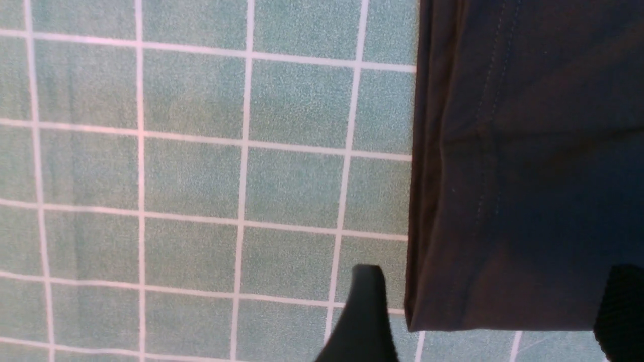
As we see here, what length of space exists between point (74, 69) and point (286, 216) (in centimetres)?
11.5

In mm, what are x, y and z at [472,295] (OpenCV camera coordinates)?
(72, 52, 219)

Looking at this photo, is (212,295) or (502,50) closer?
(502,50)

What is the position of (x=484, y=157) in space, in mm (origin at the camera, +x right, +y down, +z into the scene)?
(71, -13, 202)

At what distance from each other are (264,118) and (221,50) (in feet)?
0.11

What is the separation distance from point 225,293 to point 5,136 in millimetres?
126

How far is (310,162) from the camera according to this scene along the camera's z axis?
209 millimetres

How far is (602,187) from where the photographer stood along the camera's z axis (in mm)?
202

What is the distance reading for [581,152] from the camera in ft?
0.66

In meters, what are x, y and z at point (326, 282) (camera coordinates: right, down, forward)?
(0.001, 0.048, 0.226)

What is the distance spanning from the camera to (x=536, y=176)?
0.667 feet

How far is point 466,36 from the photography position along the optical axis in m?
0.19

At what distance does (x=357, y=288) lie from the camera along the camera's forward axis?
98mm

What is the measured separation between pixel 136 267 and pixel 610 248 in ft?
0.74

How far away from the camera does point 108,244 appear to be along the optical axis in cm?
22.5

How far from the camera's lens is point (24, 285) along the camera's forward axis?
0.23 metres

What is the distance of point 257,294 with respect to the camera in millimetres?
229

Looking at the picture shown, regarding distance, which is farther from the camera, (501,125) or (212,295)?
(212,295)

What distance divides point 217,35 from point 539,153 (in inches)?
5.89

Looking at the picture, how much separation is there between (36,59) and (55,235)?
0.08 meters
